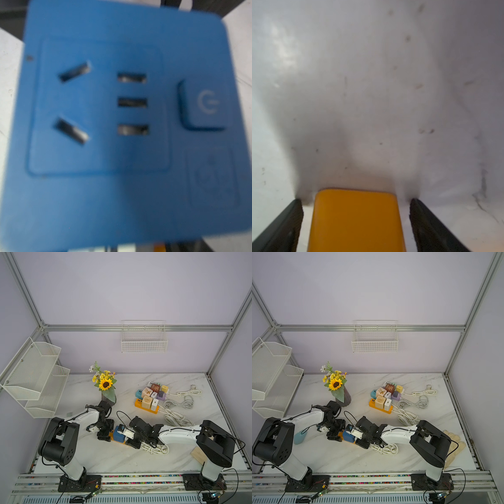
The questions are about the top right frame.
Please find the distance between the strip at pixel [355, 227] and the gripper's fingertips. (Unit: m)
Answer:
0.020 m
